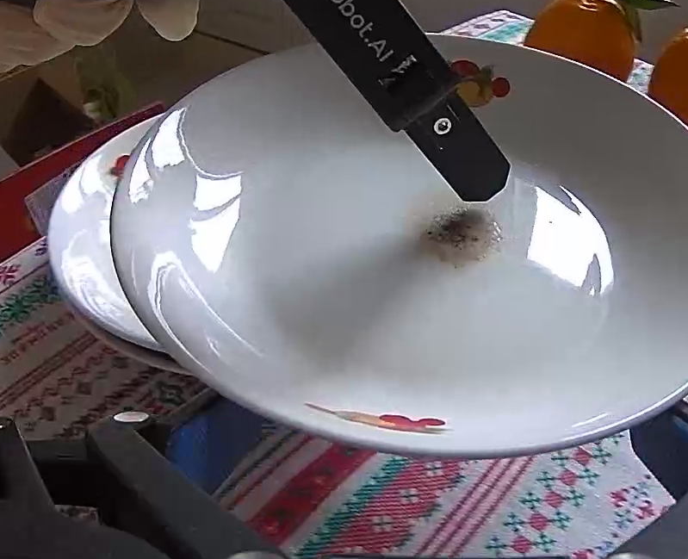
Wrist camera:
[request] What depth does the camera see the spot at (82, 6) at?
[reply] 164 millimetres
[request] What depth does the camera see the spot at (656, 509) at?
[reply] 202 millimetres
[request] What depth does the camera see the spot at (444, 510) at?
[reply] 208 millimetres
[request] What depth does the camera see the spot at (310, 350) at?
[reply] 149 millimetres
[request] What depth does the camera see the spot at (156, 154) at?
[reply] 160 millimetres
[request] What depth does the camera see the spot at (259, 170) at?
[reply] 181 millimetres
